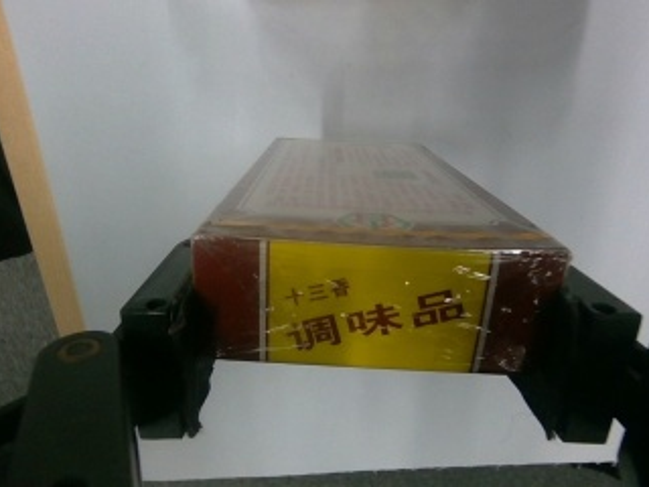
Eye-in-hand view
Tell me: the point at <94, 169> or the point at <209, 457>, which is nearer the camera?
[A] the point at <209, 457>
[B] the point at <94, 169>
B
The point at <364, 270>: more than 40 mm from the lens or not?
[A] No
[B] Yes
B
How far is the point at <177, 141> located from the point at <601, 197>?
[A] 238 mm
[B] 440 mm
A
